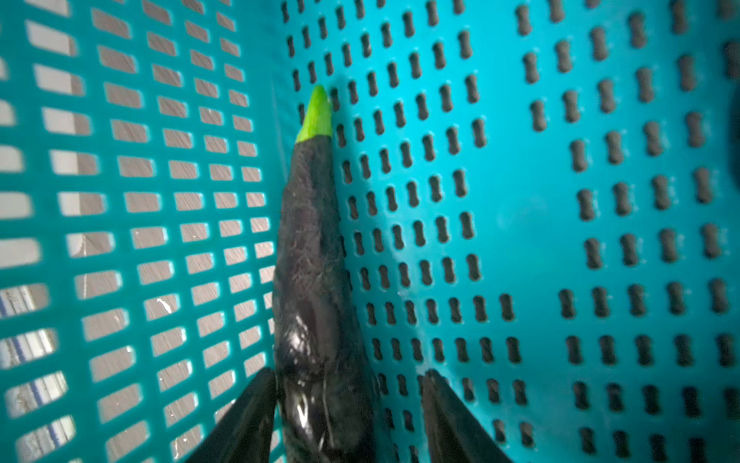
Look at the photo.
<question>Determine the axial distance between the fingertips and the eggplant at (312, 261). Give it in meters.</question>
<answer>about 0.024 meters</answer>
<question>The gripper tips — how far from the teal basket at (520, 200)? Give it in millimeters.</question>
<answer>about 85 millimeters</answer>
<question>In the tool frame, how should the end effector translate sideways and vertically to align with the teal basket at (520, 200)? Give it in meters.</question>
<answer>0.058 meters to the right, then 0.057 meters up</answer>
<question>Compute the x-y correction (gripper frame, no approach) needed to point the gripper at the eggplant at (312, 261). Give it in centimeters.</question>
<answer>1.8 centimeters to the left, then 3.4 centimeters up</answer>
